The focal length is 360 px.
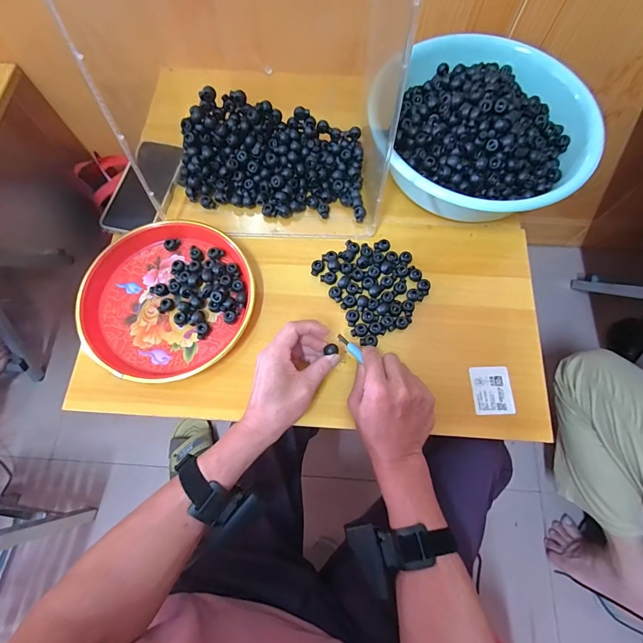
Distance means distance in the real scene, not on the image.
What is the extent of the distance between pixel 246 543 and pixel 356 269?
1.172ft

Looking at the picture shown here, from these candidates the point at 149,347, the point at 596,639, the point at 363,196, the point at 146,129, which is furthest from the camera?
the point at 596,639

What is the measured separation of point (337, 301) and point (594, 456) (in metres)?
0.570

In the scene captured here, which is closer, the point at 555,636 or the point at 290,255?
the point at 290,255

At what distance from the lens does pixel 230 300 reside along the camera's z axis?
466 mm

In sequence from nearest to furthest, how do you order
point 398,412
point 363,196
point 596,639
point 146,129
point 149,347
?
point 398,412 → point 149,347 → point 363,196 → point 146,129 → point 596,639

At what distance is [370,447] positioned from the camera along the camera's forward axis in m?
0.396

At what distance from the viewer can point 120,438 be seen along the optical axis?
86.1 centimetres

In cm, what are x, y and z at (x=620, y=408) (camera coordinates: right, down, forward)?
(50.1, 14.5, 59.9)

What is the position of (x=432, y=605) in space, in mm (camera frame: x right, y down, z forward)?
(100, 256, 322)

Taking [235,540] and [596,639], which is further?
[596,639]

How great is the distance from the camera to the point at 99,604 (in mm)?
290

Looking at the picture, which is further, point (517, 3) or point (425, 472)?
point (517, 3)

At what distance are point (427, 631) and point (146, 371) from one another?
0.399m

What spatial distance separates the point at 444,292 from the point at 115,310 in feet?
1.437

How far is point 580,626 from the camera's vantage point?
72.0 cm

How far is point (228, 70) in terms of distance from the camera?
59.3 centimetres

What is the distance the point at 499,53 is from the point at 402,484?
0.577 metres

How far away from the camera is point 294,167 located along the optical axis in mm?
503

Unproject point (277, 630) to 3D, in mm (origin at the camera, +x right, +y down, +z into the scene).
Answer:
(-44, 308, 358)

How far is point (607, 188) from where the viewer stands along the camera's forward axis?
77.7cm

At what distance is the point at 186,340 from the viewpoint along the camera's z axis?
462 millimetres

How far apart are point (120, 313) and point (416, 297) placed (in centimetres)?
39.2
